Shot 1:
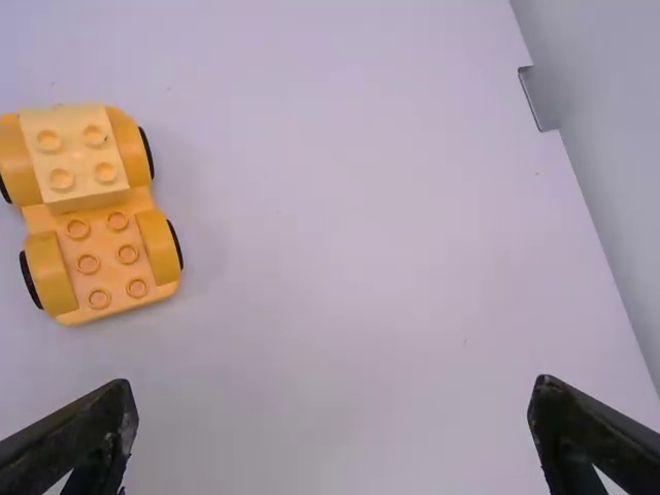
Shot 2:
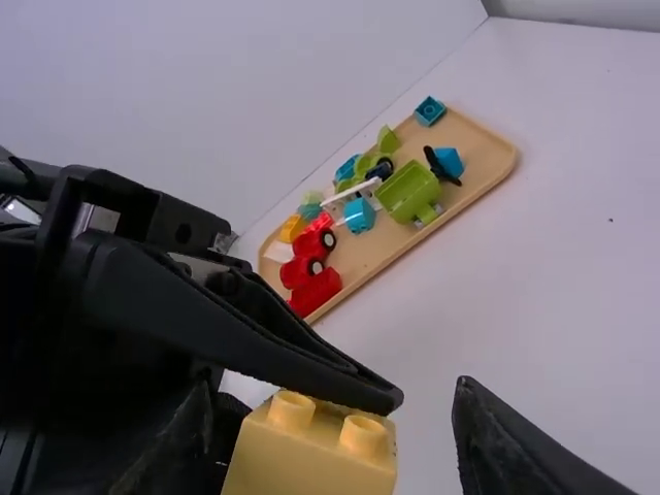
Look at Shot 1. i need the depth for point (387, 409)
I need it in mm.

250 millimetres

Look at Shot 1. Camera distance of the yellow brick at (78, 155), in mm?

163 millimetres

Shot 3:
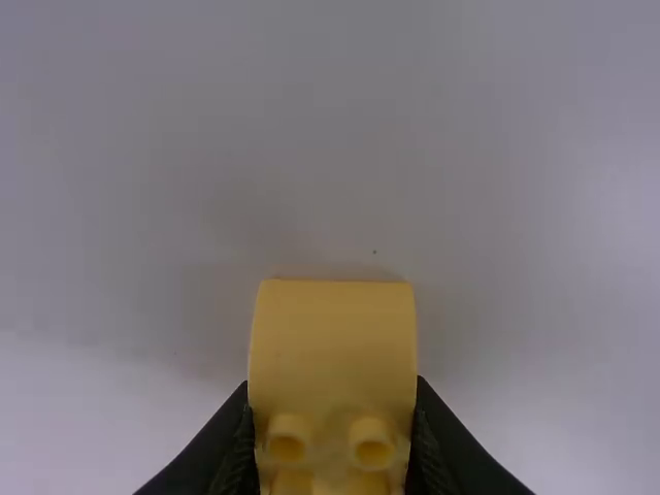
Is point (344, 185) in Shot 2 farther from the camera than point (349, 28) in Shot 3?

Yes

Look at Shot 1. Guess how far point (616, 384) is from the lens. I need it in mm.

362 millimetres

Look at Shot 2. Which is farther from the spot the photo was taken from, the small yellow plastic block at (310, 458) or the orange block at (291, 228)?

The orange block

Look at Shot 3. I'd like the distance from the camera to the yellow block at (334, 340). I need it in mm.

78 millimetres

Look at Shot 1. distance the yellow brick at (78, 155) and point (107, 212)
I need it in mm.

28 millimetres

